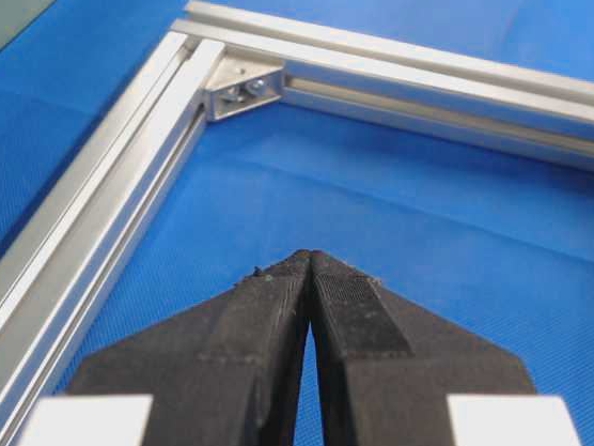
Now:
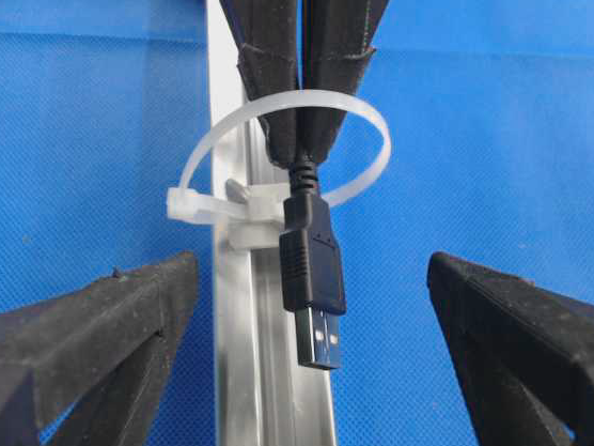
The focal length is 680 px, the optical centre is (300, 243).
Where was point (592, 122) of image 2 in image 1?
out of view
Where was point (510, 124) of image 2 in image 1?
out of view
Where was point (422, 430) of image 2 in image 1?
out of view
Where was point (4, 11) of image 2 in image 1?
[533, 224]
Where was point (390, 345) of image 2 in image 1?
out of view
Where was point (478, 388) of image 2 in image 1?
on the gripper
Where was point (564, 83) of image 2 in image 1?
out of view
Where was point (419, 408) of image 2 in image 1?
out of view
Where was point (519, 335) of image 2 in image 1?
on the gripper
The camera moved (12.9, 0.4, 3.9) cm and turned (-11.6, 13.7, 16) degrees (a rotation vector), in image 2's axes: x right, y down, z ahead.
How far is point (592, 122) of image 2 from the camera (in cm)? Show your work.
Match in image 1: out of view, so can't triangulate
Depth by eye ≈ 26.1 cm
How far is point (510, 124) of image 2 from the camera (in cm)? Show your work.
Match in image 1: out of view, so can't triangulate
Depth by eye ≈ 25.6 cm
